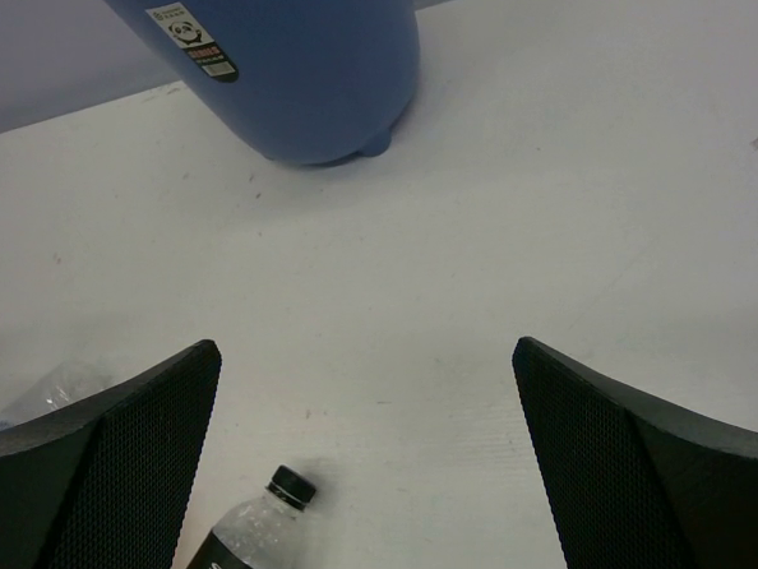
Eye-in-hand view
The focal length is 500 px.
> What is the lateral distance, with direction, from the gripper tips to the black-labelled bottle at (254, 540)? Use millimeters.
Best guess: 75 mm to the left.
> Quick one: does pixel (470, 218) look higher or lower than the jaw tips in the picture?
Pixel (470, 218) is higher in the picture.
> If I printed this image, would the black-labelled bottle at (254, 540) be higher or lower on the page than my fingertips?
In the image, the black-labelled bottle at (254, 540) appears lower than the fingertips.
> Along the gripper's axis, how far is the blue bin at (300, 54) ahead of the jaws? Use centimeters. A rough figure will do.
Looks like 26 cm.
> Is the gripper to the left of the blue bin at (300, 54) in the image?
No.
